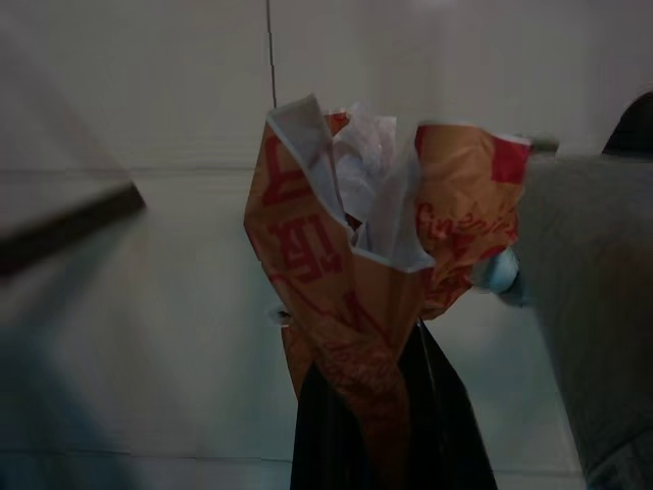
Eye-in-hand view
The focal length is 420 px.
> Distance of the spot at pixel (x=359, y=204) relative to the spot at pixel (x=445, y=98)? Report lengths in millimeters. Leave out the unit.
558
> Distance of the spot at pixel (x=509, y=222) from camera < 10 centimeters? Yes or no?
yes
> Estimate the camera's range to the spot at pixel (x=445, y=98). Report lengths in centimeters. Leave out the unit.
58.7
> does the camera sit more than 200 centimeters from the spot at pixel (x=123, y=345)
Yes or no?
no
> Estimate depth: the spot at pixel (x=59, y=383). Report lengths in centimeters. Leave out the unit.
84.3
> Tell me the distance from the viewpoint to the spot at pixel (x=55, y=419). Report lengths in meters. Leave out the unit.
0.861
